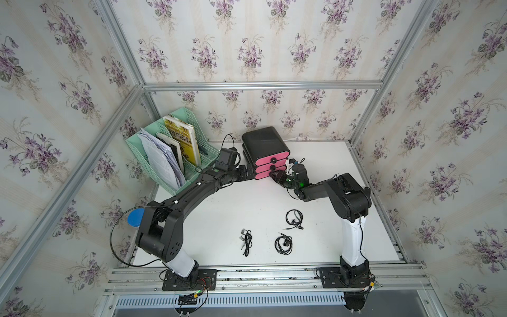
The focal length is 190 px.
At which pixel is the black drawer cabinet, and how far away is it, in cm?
(258, 143), 99.8 cm
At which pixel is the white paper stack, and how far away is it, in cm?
(158, 154), 85.1 cm
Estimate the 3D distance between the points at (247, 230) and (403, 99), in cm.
91.7
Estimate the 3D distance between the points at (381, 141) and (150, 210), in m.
1.100
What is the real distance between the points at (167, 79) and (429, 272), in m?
1.409
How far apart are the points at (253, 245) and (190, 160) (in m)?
0.548
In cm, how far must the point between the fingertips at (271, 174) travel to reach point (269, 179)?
3.2
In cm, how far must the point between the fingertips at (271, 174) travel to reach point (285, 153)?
14.5
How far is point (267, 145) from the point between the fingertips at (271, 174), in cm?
15.8
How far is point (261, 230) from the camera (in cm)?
87.4
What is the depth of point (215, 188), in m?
0.612
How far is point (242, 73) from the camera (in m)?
0.948
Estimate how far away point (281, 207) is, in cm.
94.2
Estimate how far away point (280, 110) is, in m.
1.111
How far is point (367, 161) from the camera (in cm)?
114.2
